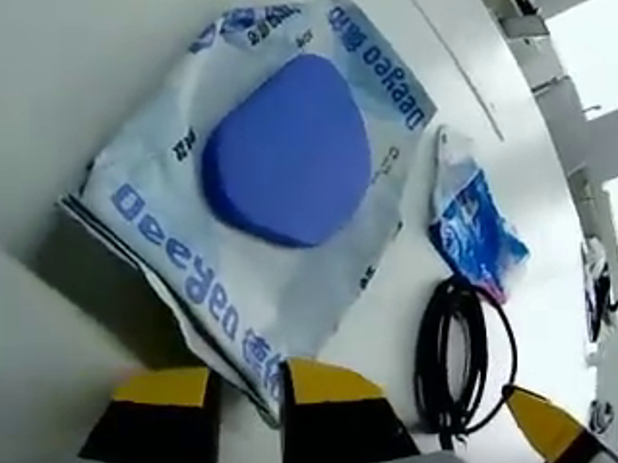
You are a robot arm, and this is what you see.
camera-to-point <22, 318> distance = 9.0 cm
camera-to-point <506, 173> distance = 48.7 cm
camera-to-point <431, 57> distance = 37.2 cm
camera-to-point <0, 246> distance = 8.9 cm
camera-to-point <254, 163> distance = 15.3 cm
